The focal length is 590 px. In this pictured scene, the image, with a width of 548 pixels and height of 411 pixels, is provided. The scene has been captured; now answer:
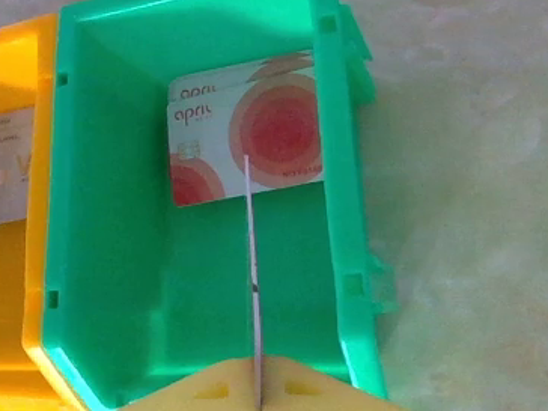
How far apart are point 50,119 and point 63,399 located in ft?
0.374

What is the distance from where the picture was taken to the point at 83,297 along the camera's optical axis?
22.6cm

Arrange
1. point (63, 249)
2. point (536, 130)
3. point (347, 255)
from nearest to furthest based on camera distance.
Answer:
point (347, 255) → point (63, 249) → point (536, 130)

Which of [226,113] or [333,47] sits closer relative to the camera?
[333,47]

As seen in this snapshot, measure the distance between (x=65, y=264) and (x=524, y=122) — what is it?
0.641 ft

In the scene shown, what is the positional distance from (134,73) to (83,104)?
1.65 inches

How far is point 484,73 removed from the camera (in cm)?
25.8

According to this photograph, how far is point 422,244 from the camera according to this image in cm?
25.6

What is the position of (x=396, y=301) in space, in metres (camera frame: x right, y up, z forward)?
(0.052, -0.040, 0.256)

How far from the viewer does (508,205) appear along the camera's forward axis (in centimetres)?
24.7

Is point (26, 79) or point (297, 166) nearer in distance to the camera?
point (297, 166)

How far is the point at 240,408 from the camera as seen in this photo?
0.076 metres

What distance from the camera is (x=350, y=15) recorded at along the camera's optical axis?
208mm

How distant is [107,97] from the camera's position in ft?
0.824

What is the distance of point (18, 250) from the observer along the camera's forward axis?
31.7 cm

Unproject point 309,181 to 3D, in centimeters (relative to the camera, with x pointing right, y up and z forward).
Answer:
(1.5, 1.1, 26.1)

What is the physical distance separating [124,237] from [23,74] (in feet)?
0.338

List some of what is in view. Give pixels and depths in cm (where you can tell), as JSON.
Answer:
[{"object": "thin rectangular plastic card", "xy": [252, 249]}, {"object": "bright green plastic bin", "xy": [137, 294], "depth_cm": 25.8}]
